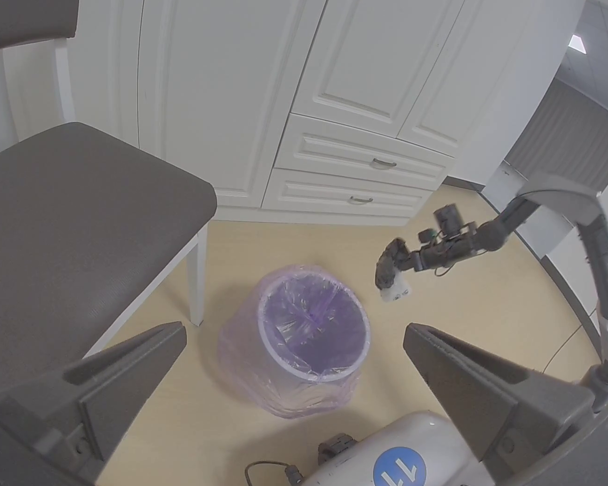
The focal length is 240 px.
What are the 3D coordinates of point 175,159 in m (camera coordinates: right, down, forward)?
(-0.368, -0.233, 0.606)

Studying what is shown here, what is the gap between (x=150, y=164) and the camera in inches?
11.59

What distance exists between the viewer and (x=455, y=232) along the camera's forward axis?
0.47m

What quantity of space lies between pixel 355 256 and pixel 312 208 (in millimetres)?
264

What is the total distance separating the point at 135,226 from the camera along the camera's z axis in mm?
226

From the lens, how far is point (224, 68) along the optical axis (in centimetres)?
45.3

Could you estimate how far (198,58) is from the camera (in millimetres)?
418

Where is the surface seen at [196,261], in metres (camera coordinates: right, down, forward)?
(-0.182, 0.035, 0.388)

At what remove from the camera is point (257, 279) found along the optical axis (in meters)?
0.76

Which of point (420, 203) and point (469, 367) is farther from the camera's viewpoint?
point (420, 203)

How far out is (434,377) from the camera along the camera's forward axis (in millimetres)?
74

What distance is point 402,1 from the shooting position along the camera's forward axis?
0.40 m

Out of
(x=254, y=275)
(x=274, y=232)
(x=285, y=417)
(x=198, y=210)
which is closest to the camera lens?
(x=198, y=210)

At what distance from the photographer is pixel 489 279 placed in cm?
120.2

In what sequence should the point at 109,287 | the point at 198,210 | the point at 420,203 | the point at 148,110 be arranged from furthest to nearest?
the point at 420,203 > the point at 148,110 > the point at 198,210 > the point at 109,287

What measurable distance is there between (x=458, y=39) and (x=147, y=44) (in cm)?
87.0

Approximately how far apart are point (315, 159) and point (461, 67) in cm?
59.7

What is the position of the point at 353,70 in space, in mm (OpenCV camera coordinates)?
(140, -456, 539)

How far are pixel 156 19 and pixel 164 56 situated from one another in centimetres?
8.6

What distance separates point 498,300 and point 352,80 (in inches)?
51.81

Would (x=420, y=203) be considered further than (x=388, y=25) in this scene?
Yes

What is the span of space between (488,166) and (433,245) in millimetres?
2260
